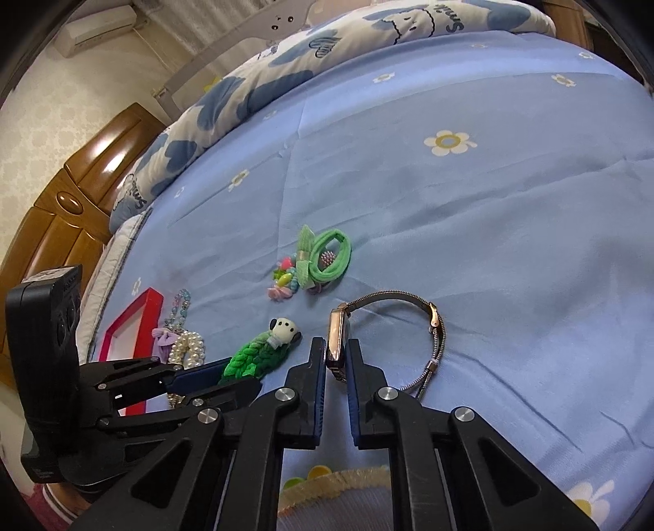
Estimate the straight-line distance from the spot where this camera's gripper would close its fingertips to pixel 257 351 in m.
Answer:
0.066

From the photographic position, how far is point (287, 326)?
0.169 m

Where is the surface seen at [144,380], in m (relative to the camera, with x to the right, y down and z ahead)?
(-0.129, 0.067, 0.127)

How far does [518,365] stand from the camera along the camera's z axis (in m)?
0.095

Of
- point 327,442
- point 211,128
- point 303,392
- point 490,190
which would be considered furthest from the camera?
point 211,128

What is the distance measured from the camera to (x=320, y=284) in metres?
0.186

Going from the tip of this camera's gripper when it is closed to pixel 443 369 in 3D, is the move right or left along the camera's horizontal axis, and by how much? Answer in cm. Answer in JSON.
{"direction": "right", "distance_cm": 5.6}

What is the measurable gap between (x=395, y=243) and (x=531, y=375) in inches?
4.86

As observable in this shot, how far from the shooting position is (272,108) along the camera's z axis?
1.944 feet

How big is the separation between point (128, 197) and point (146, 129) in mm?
815

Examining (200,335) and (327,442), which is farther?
(200,335)

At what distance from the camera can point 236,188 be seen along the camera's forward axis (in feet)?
1.217

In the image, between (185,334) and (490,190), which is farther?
(185,334)

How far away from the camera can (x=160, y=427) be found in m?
0.087

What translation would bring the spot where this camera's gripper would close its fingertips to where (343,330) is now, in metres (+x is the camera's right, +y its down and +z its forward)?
(0.005, -0.011, 0.000)

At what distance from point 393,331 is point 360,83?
1.676 ft

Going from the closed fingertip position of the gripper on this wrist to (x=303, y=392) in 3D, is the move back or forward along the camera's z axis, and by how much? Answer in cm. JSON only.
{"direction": "back", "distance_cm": 4.5}

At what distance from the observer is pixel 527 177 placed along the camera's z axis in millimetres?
141

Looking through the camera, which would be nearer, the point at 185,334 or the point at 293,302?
the point at 293,302

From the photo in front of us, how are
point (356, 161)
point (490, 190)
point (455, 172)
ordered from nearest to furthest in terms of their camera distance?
point (490, 190) < point (455, 172) < point (356, 161)

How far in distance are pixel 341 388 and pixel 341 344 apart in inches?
1.30

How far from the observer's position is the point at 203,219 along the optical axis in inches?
14.91

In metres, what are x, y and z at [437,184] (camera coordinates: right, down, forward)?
(0.085, -0.079, 0.182)

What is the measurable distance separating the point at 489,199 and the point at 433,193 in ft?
0.150

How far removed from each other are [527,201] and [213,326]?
0.289m

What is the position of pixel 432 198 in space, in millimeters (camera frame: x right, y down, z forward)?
(77, -64, 176)

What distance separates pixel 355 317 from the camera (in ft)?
0.518
